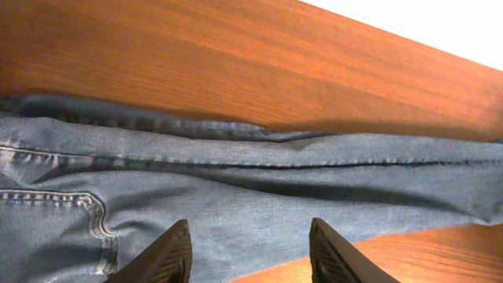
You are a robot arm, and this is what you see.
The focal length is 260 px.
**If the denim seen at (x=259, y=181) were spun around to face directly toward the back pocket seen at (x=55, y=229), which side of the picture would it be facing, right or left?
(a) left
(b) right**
(a)

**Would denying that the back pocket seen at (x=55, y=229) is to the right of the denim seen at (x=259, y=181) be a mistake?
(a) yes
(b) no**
(b)

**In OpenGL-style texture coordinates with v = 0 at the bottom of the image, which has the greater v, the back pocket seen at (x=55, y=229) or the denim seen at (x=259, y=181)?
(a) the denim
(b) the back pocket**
(a)

